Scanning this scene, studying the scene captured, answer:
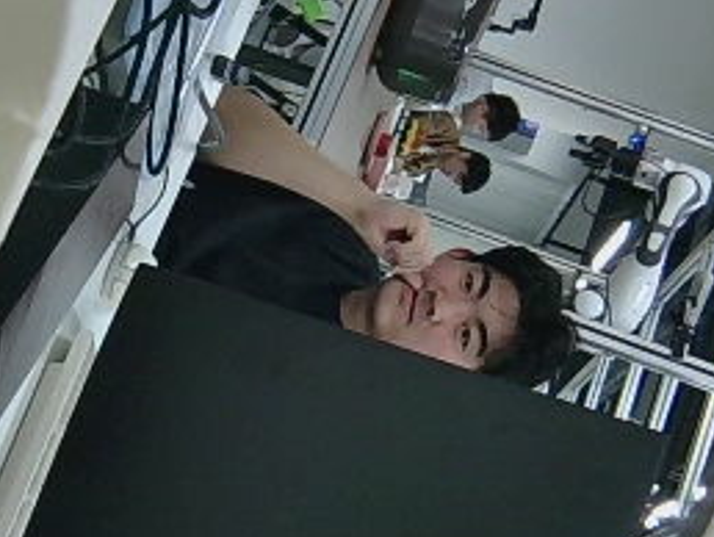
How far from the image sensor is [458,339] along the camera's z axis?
1661mm

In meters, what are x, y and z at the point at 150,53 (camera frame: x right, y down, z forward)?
(-0.136, -0.141, 0.849)

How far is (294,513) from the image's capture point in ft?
2.302

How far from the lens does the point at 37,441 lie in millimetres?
1021

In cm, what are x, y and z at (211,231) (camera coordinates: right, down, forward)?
(-18.6, -4.8, 163.9)

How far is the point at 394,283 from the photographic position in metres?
1.687

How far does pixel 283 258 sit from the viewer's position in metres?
1.689

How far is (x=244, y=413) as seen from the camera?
720 millimetres

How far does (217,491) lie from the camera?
0.708m

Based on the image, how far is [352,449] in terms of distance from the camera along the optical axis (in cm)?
71.0

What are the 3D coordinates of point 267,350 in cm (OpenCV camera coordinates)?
(-5.1, 4.7, 73.1)

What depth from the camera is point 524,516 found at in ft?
2.283
